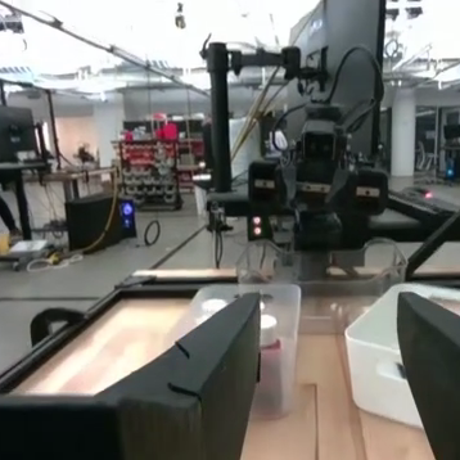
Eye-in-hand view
[request] How far in front of the end effector tip, along its axis, is the white tray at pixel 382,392?
[reply] 24.8 centimeters
[request] Relative to the claw's center line in the wrist camera, how far up or down is the white tray?
[reply] down 24.1 centimeters
[request] Should the TCP slide left or right to align with the white tray?
[reply] right
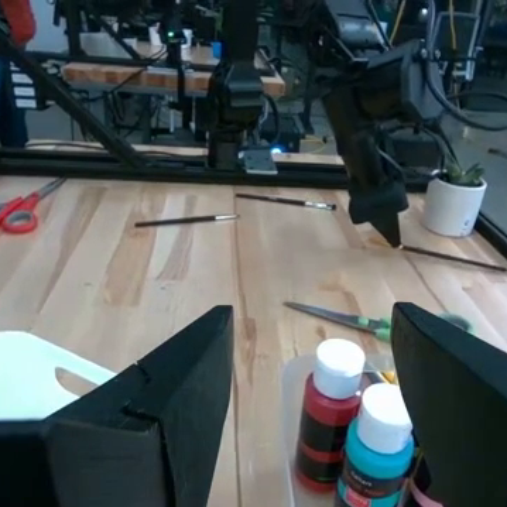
[request] How far in front of the end effector tip, along its axis, is the red paint bottle at pixel 332,382?
[reply] 10.7 centimeters
[request] Relative to the claw's center line in the wrist camera, how far up or down is the teal paint bottle at pixel 380,445?
[reply] down 11.4 centimeters
[request] Should the TCP slide left or right to align with the red paint bottle at pixel 332,382?
[reply] right
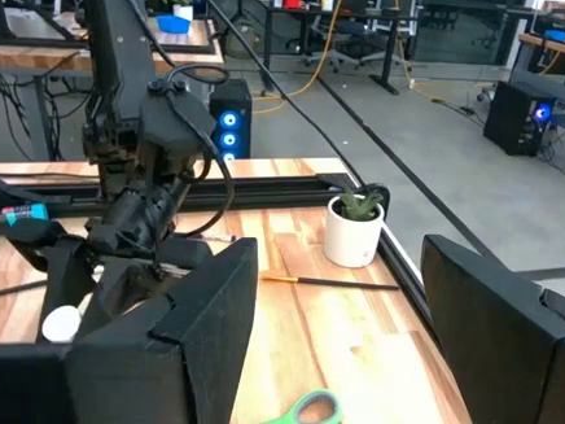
[request] How far in front of the end effector tip, along its axis, is the white cap at pixel 61,322?
[reply] 16.9 centimeters
[request] Relative to the claw's center line in the wrist camera, how far up or down is the white cap at pixel 61,322?
[reply] down 15.6 centimeters
[request] Should the TCP slide left or right to align with the white cap at pixel 61,322?
[reply] left
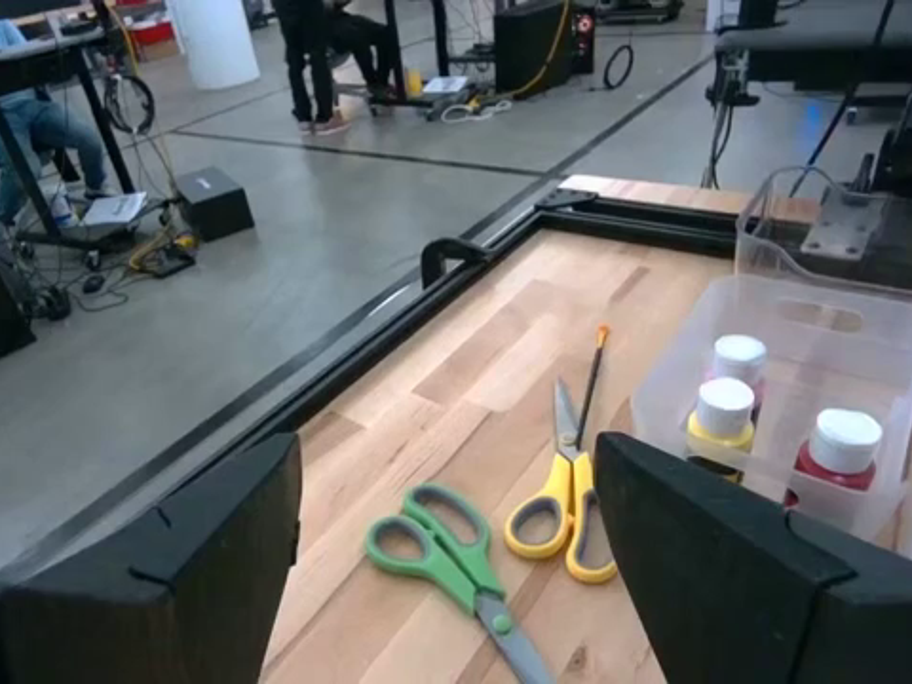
[request] How far in front of the end effector tip, along its axis, is the yellow paint bottle at pixel 721,430?
[reply] 20.6 centimeters
[request] Should the TCP slide left or right to align with the yellow paint bottle at pixel 721,430?
[reply] right
